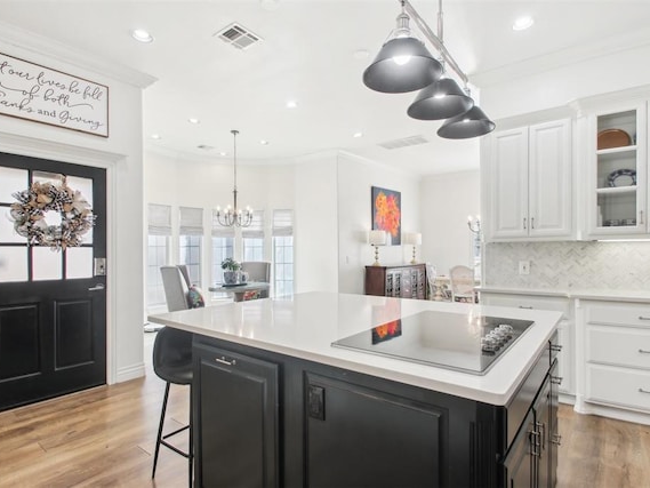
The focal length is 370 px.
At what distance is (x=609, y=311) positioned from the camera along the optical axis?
273 cm

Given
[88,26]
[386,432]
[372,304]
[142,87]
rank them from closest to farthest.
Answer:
[386,432] → [372,304] → [88,26] → [142,87]

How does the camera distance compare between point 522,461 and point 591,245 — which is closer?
point 522,461

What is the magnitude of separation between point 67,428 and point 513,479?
2984mm

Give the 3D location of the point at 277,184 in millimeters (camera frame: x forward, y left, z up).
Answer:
(7523, 970, 1208)

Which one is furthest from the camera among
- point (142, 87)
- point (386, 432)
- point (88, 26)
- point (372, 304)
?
point (142, 87)

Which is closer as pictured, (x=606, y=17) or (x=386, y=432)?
(x=386, y=432)

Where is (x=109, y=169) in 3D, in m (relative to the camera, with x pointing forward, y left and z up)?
(3.58, 2.07, 0.71)

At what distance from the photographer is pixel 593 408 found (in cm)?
285

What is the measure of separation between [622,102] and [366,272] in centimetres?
493

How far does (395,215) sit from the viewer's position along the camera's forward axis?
8.18 m

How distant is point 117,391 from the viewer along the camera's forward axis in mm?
3372

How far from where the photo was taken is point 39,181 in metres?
3.16

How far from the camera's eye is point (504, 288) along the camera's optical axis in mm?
3377

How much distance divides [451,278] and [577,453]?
4220 millimetres

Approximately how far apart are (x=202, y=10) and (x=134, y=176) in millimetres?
1780

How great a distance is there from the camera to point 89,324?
3434 mm

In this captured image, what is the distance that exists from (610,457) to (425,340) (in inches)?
74.1

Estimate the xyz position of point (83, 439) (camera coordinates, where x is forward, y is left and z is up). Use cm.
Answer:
(254, 164, -133)

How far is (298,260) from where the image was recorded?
7317 millimetres

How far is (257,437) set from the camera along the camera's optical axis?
1.51 meters

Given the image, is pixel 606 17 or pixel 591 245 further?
pixel 591 245

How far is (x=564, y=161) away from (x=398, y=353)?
9.19 feet
